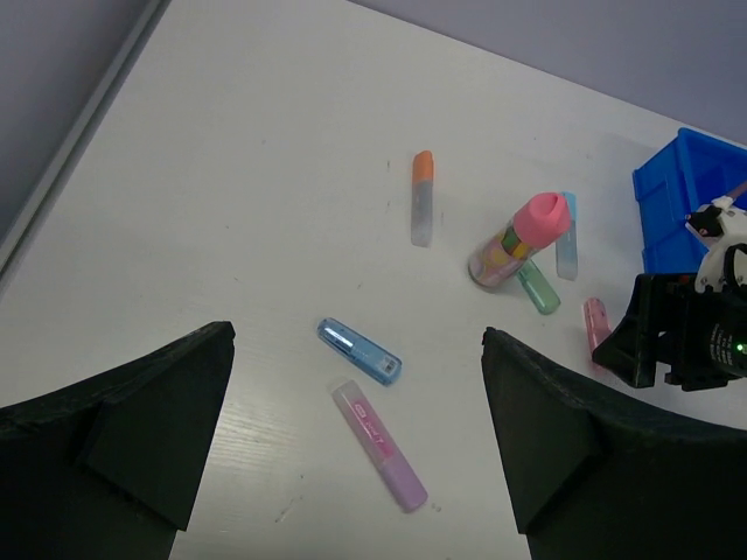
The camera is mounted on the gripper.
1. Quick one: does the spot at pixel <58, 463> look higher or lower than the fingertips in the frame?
In the frame, the spot at pixel <58, 463> appears lower than the fingertips.
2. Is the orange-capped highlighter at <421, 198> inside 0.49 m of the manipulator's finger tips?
yes
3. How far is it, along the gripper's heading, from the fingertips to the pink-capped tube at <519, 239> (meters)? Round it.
For the fingertips to be even with the pink-capped tube at <519, 239>, the arm must advance 0.21 m.
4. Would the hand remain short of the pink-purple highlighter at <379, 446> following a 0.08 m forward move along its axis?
no
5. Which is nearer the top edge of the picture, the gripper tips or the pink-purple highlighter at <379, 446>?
The gripper tips are nearer the top of the picture than the pink-purple highlighter at <379, 446>.
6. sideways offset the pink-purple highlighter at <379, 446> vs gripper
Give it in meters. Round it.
The side-to-side move that centers the gripper on the pink-purple highlighter at <379, 446> is 0.01 m right.
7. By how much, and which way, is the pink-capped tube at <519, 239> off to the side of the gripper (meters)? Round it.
The left/right gap between the gripper fingers and the pink-capped tube at <519, 239> measures 0.14 m right.
